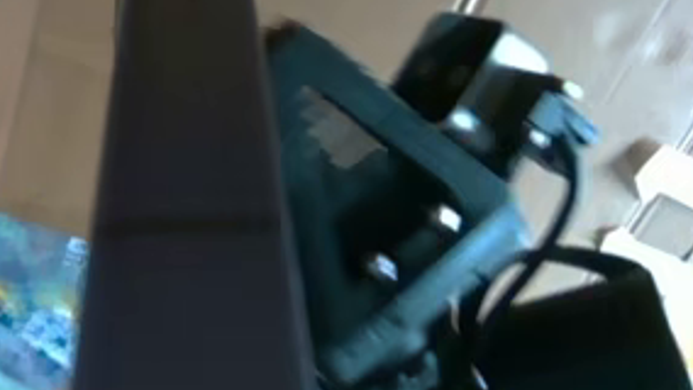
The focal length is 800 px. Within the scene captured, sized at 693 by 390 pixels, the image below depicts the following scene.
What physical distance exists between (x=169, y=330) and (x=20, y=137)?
2.989ft

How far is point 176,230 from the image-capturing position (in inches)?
2.83

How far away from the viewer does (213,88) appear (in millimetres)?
91

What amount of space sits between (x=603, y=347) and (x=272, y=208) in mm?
236

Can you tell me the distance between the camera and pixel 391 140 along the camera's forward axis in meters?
0.207

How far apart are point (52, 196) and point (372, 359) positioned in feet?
2.600

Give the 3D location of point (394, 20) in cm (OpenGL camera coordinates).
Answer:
(4.5, 18.6, -90.2)

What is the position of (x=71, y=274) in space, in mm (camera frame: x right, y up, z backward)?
(-360, -103, -994)

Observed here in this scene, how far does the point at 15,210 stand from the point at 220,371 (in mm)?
958

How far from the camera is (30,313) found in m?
1.008

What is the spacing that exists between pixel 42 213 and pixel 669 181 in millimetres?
757

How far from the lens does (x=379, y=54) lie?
3.008 feet

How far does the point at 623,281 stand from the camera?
29.9 cm

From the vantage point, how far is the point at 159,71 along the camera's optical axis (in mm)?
92

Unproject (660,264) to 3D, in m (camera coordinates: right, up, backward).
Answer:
(0.388, -0.092, -1.082)

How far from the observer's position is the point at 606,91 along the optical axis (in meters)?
0.972

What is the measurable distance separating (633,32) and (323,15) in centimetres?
33.8

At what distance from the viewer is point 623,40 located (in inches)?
37.39
